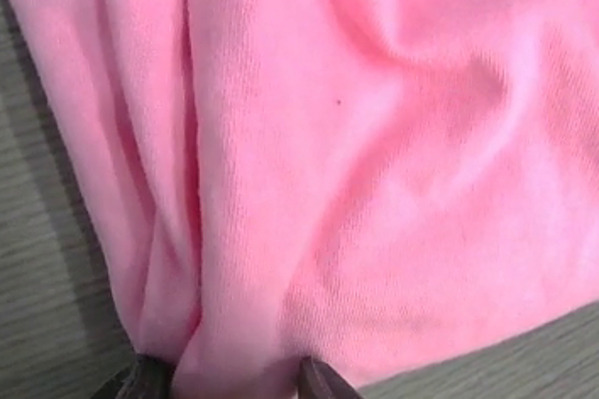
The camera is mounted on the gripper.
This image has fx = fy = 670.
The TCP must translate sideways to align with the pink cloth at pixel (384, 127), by 3 cm right.
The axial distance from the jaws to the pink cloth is 4 cm.
